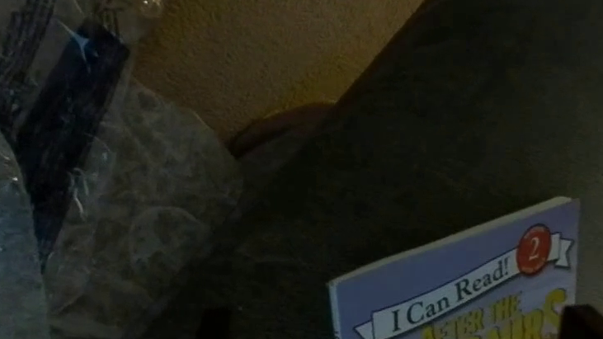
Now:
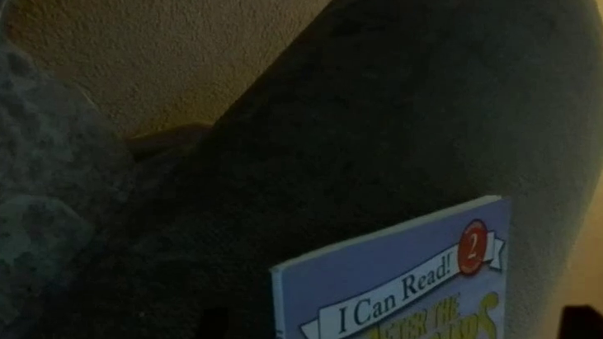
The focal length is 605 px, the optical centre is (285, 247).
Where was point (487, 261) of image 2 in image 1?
[552, 260]
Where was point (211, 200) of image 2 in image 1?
[300, 209]
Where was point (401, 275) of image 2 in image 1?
[454, 280]
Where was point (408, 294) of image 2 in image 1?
[463, 295]
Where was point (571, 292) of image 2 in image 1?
out of view
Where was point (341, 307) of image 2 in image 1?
[393, 310]
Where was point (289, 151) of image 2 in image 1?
[368, 163]
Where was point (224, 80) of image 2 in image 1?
[349, 53]
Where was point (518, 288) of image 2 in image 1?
[596, 281]
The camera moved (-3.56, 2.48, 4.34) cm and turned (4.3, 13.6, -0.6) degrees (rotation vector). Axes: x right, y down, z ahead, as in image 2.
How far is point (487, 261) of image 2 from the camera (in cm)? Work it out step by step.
Same point in image 1: (552, 260)
Lens distortion: small
With the camera's turn undone = (552, 260) rotated by (-4.3, -13.6, 0.6) degrees = (394, 305)
Shift in x = 394 - 487 = -93 px
Pixels from centre = 394 - 285 = 109 px
Depth = (focal length * move right - pixels from centre * move ahead) / shift = (605 * (-3.56) - 109 * 4.34) / (-93) = (-2153.8 - 473.06) / (-93) = -2626.86 / (-93) = 28.2 cm
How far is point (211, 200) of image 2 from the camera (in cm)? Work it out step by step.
Same point in image 1: (300, 209)
Lens distortion: small
With the camera's turn undone = (300, 209) rotated by (-4.3, -13.6, 0.6) degrees = (155, 254)
Shift in x = 155 - 211 = -56 px
Pixels from centre = 155 - 285 = -130 px
Depth = (focal length * move right - pixels from centre * move ahead) / shift = (605 * (-3.56) - (-130) * 4.34) / (-56) = (-2153.8 - (-564.2)) / (-56) = -1589.6 / (-56) = 28.4 cm
